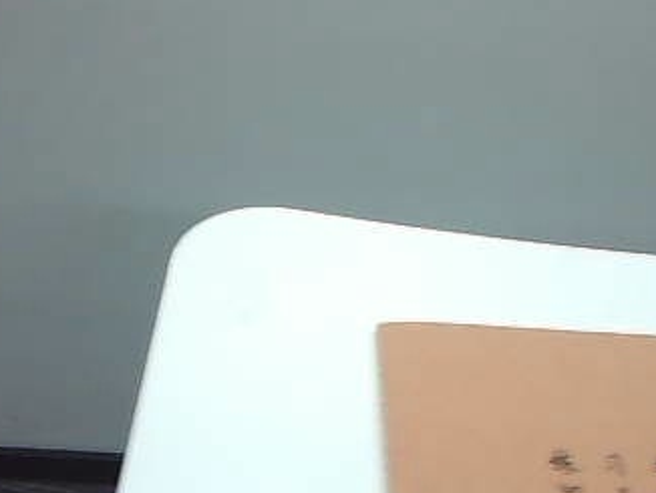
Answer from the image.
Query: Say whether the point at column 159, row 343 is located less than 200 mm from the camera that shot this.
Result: no
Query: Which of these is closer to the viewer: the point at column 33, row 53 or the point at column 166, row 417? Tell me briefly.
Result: The point at column 166, row 417 is nearer the lens.
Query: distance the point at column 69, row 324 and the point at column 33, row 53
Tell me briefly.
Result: Roughly 331 mm.
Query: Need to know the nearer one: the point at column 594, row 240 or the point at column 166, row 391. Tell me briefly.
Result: Should be the point at column 166, row 391.
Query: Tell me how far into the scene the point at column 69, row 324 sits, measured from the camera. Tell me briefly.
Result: About 1030 mm.
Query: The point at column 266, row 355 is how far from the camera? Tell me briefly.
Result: I'd say 400 mm.
